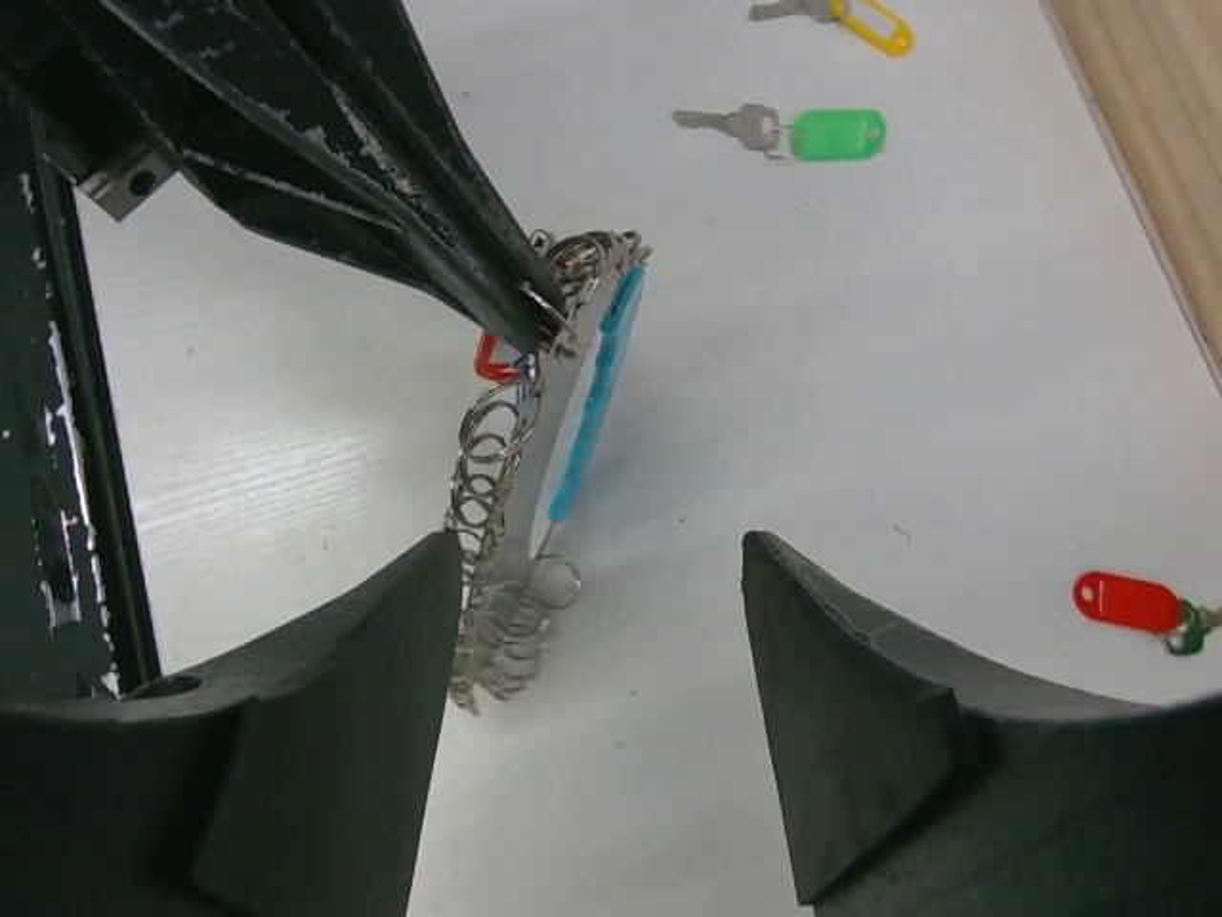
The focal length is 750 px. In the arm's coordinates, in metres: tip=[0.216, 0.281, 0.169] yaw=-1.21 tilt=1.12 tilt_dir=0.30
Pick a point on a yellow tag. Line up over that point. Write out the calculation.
Yellow tag: at (898, 42)
Going straight down, the gripper lands at: (553, 591)
Error right in the picture: about 0.172 m
Error up in the picture: about 0.277 m
Picture right, in the arm's axes = (cos(yaw), sin(yaw)) = (cos(-1.21), sin(-1.21)) = (0.353, -0.936)
Picture up, in the arm's axes = (-sin(yaw), cos(yaw)) = (0.936, 0.353)
Move = error right * picture right + error up * picture up = 0.172 * (0.353, -0.936) + 0.277 * (0.936, 0.353) = (0.320, -0.063) m
Target = tip + move = (0.216, 0.281) + (0.320, -0.063) = (0.536, 0.218) m
Length of the move = sqrt(0.320^2 + (-0.063)^2) = 0.326 m
Lined up already (within 0.02 m)? 0.326 >= 0.02, so no
